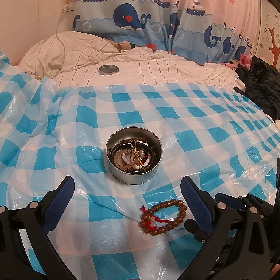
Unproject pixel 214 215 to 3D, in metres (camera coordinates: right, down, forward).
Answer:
(0.047, 0.045, 0.062)

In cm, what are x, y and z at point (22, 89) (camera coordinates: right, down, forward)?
(-32.8, -14.6, 24.5)

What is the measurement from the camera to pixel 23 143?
0.732ft

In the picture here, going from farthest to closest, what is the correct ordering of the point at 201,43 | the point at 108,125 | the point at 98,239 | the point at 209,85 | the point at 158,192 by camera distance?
the point at 201,43 → the point at 209,85 → the point at 108,125 → the point at 158,192 → the point at 98,239

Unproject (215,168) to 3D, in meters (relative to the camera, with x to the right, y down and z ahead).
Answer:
(0.158, 0.057, 0.239)

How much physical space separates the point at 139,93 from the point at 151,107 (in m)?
0.092

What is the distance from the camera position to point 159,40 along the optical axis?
0.804 metres

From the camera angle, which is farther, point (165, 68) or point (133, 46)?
point (133, 46)

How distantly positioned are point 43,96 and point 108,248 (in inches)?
14.36

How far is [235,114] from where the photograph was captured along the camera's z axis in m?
0.427

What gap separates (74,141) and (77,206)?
12.5cm

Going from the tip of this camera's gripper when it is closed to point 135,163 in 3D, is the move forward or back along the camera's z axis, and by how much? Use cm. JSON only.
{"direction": "forward", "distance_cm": 9.5}

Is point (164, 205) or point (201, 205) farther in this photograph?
point (164, 205)

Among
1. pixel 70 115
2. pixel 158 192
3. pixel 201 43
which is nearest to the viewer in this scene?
pixel 158 192

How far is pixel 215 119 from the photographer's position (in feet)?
1.243

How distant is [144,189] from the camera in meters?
0.223

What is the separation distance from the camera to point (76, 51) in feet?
1.992

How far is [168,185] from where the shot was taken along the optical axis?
22.5 centimetres

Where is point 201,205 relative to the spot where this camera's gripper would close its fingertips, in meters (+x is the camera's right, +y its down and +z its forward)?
(0.056, 0.009, -0.054)

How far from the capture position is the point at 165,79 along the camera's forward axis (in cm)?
58.6

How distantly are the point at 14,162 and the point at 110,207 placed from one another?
0.229 metres

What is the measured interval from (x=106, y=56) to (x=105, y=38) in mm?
279

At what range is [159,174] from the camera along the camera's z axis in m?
0.243

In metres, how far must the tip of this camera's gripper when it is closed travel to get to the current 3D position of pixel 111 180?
0.107

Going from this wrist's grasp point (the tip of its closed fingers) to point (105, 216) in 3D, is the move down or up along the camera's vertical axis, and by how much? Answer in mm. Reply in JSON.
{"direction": "down", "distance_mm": 82}

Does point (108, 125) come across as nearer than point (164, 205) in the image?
No

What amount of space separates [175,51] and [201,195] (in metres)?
1.086
